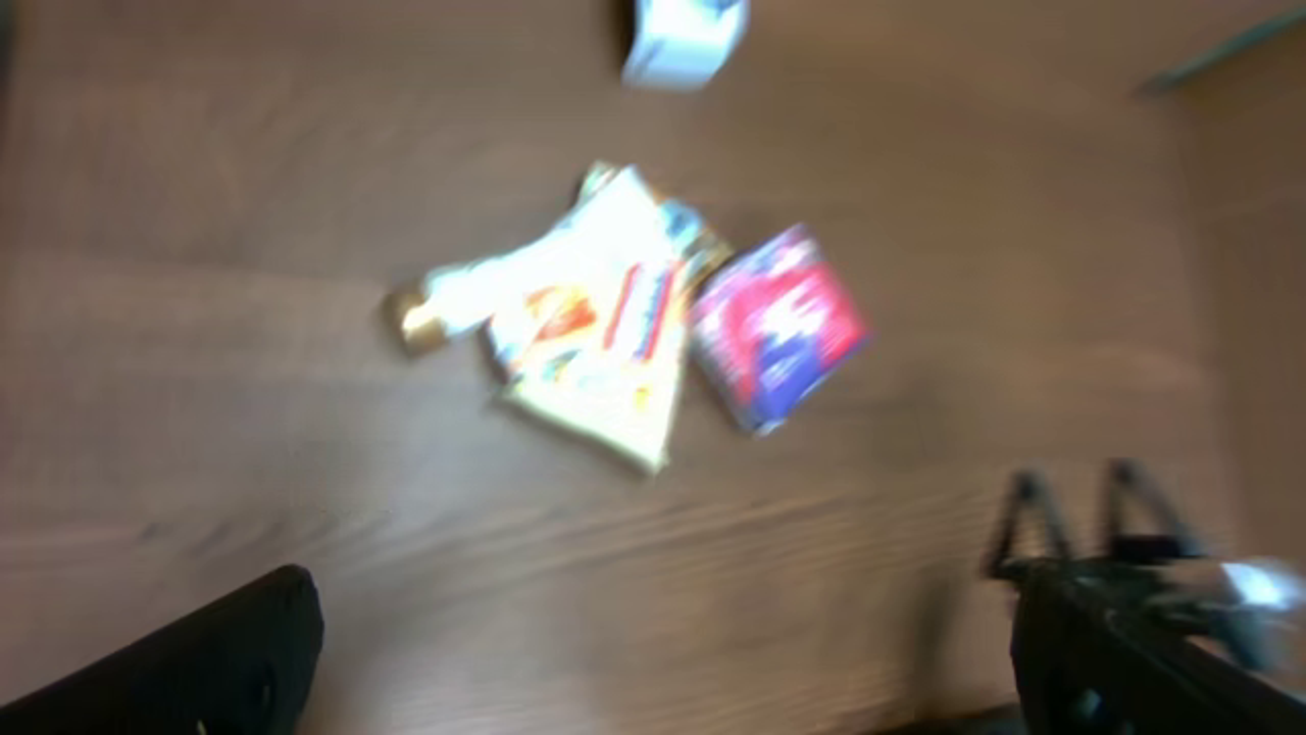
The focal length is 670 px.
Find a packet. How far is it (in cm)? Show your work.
Pixel: (778, 325)
Opposite edges: (731, 262), (813, 386)
Apparent size = √((813 − 731)² + (386 − 262)²) = 149 px
Actual size ≈ 12.0 cm
Distance from the camera = focal length × actual size ÷ apparent size = 670 × 12.0 ÷ 149 = 54.0 cm
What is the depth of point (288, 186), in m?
0.45
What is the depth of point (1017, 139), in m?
0.77
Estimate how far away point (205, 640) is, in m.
0.07
